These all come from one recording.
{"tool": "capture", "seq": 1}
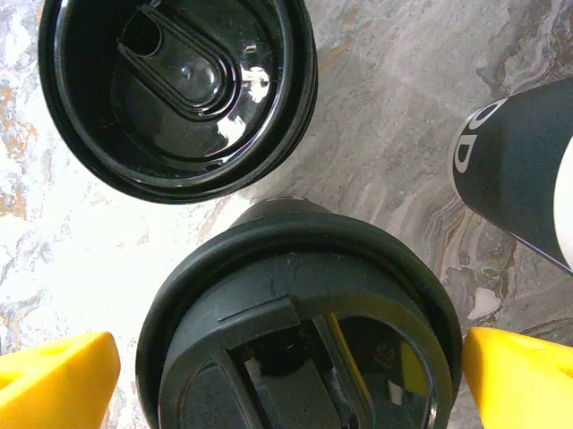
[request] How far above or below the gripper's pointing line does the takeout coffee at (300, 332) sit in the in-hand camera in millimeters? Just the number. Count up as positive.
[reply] +13
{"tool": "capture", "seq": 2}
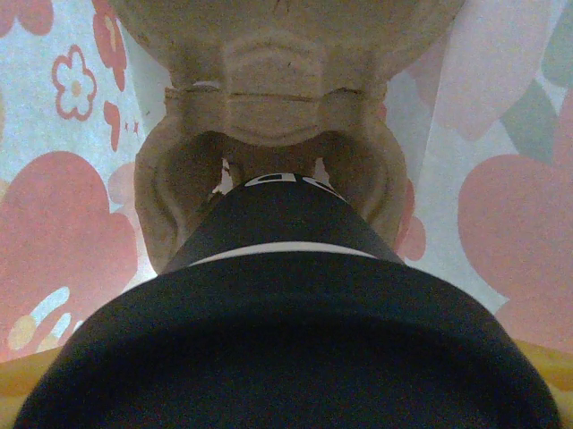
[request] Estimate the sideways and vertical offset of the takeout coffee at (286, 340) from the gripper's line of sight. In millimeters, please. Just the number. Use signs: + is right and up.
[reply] -1, +37
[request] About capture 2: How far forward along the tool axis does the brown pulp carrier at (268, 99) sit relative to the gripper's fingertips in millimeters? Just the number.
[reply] 72
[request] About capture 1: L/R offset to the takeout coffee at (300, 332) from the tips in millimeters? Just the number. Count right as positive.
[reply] +2
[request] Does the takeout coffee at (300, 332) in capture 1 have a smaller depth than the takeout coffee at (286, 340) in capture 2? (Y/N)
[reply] N
